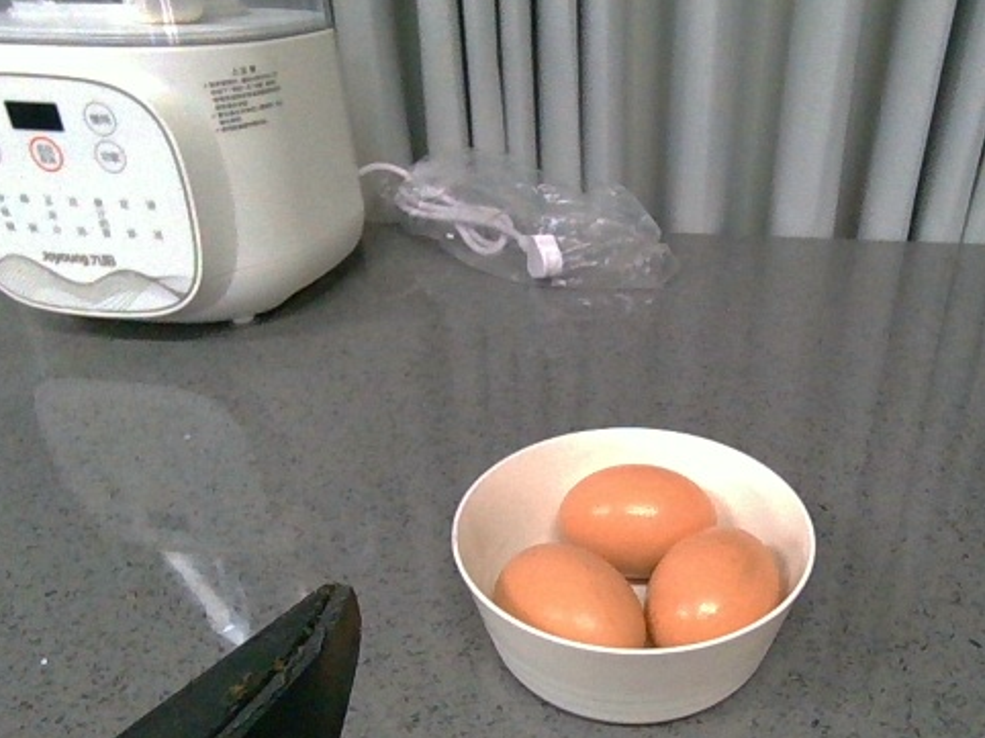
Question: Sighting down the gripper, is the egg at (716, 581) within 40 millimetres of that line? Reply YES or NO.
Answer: NO.

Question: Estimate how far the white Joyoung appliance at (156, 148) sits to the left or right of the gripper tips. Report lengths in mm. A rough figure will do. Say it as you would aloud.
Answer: Left two hundred forty-nine millimetres.

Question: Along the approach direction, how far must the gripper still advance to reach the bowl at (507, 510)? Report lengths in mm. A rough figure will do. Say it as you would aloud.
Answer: One hundred sixty-two millimetres.

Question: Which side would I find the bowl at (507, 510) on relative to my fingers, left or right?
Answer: Left.

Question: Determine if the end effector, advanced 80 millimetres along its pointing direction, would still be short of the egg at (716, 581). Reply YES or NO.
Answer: YES.

